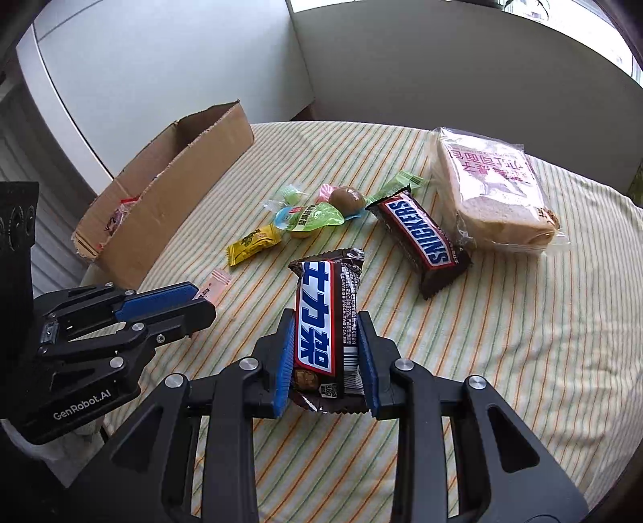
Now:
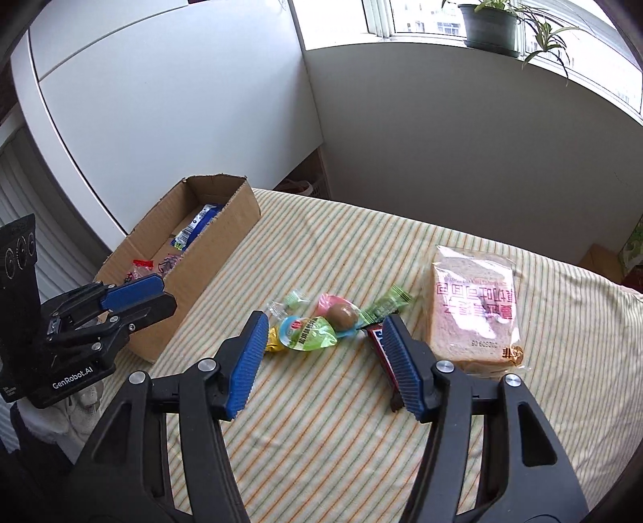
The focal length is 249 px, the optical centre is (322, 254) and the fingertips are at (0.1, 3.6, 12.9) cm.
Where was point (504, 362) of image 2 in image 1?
[541, 227]
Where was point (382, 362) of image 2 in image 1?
[402, 243]
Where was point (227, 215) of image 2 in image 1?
[217, 131]
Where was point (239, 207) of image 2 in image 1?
[230, 126]
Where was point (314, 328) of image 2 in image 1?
[316, 209]
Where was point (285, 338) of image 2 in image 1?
[282, 224]
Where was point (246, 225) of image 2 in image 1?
[238, 146]
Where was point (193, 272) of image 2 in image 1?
[181, 189]
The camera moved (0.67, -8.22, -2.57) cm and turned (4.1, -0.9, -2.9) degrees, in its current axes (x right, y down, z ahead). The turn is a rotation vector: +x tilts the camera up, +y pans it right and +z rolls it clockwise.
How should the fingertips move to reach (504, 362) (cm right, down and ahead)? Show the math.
Same point in image 1: (541, 227)
Lens distortion: too large to triangulate
Depth by eye ≈ 13.2 cm
Right of the camera ≈ 13.2 cm
Down from the camera ≈ 7.9 cm
Offset = (right, down, depth) − fingertips = (13.2, 7.9, 13.2) − (0.1, 3.6, 12.9) = (13.1, 4.3, 0.3) cm
Would the fingertips close on that exact spot? no
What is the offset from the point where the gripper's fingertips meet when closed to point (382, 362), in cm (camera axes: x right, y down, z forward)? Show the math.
Same point in image 1: (402, 243)
Lens distortion: too large to triangulate
Depth by eye ≈ 17.9 cm
Right of the camera ≈ 4.7 cm
Down from the camera ≈ 8.5 cm
Offset = (right, down, depth) − fingertips = (4.7, 8.5, 17.9) − (0.1, 3.6, 12.9) = (4.6, 4.9, 5.0) cm
Would the fingertips close on that exact spot? no
